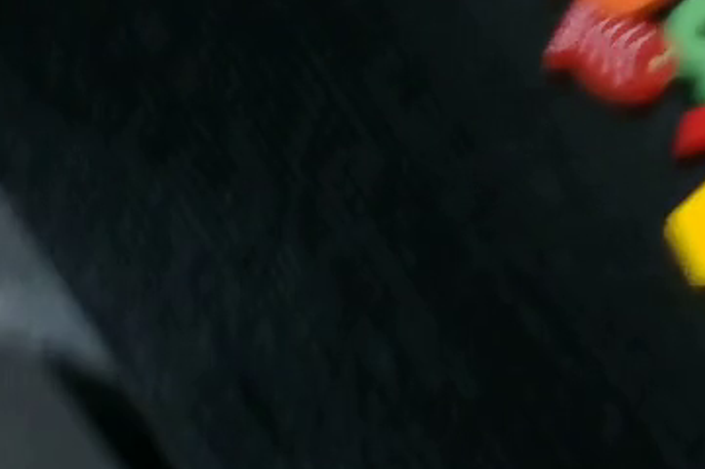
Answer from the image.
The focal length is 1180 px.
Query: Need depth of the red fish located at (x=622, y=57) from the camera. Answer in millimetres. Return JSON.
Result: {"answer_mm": 388}
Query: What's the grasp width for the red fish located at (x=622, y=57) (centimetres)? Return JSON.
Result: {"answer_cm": 2.7}
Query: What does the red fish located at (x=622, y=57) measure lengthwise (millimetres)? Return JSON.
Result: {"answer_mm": 41}
